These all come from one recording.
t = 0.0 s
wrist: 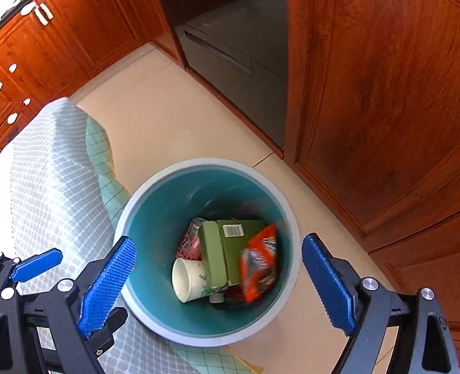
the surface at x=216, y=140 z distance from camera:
33.0 inches
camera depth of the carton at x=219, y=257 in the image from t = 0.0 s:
12.1 inches
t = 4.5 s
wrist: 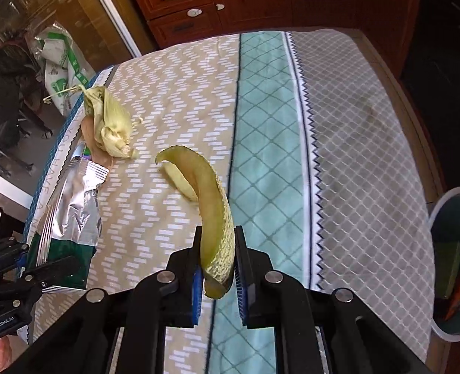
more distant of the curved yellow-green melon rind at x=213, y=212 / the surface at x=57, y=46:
the surface at x=57, y=46
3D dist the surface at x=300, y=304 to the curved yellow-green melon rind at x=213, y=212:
2.1 inches
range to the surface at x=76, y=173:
6.0 inches
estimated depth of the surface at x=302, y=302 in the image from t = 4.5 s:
2.5 inches
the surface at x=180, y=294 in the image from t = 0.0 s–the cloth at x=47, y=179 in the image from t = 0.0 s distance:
11.0 inches
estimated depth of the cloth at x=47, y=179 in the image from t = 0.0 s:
10.4 inches
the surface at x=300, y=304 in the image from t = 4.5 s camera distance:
2.5 inches
